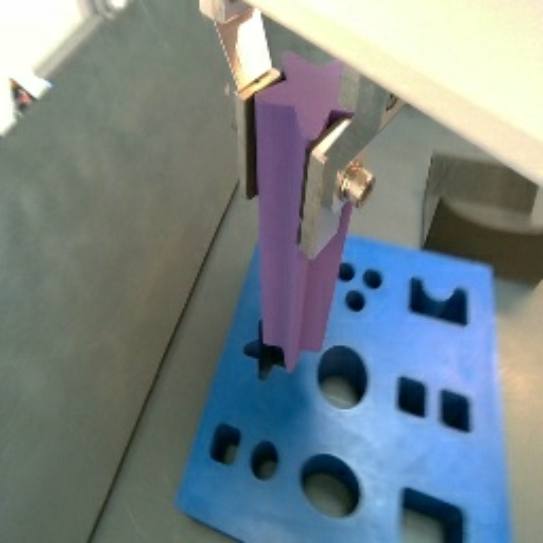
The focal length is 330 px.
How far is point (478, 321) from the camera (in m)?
0.29
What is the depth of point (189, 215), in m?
0.41
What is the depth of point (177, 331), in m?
0.38
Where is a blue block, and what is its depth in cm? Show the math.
Pixel: (416, 423)
Edge pixels: (211, 390), (499, 390)
Span in the image = 499 − 211 = 288 px
Actual span ≈ 23.8 cm
Depth = focal length × actual span ÷ span in the image = 330 × 23.8 ÷ 288 = 27.3 cm
